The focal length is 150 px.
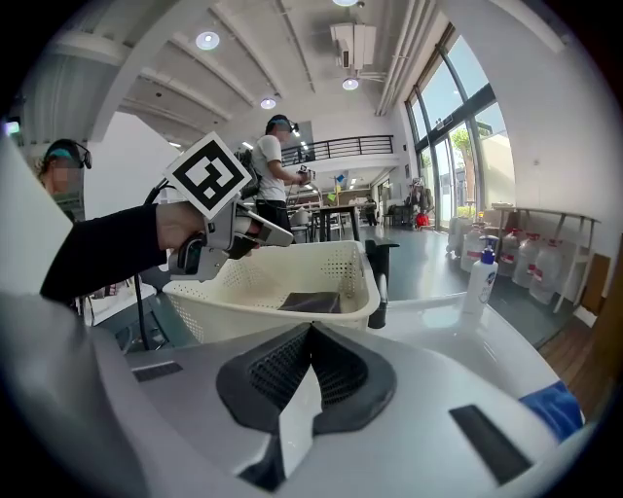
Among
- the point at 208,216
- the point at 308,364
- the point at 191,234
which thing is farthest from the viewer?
the point at 191,234

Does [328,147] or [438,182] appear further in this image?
[328,147]

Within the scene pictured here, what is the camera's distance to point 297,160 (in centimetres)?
520.4

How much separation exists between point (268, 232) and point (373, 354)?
18.3 cm

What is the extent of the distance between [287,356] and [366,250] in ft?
0.694

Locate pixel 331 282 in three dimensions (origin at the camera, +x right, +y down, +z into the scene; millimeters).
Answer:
(49, 79, 370)

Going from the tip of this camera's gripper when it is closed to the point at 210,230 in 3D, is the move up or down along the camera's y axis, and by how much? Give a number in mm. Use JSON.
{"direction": "up", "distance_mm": 77}

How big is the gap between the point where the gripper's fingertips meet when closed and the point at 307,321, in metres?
0.023

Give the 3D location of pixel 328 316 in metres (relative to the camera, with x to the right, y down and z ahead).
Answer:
(0.014, 0.056, 0.121)

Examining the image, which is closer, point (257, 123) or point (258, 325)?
point (258, 325)

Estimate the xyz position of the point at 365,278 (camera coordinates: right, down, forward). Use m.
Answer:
(0.066, 0.033, 0.174)

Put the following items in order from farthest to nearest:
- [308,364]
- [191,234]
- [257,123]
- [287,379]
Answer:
[257,123], [191,234], [308,364], [287,379]

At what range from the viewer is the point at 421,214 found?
3.345 metres

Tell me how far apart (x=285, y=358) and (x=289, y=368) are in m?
0.011

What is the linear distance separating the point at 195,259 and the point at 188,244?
0.068 ft

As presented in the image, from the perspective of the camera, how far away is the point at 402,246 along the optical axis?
2.448 meters

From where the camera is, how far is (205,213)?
0.418ft

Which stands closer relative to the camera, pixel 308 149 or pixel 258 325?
pixel 258 325

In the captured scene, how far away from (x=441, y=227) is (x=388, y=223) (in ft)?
6.272

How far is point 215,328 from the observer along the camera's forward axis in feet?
0.591

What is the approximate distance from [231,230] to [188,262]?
7.5 centimetres

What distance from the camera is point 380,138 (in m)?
4.349

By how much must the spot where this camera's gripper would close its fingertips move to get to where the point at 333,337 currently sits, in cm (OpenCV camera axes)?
(2.0, -0.1, -2.4)

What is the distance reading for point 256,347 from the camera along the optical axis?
0.068 m

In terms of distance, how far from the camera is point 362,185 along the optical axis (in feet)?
17.780

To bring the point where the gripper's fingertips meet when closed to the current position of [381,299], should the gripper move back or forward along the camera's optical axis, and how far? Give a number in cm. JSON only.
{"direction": "forward", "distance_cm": 6.8}

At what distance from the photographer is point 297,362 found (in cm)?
8.6
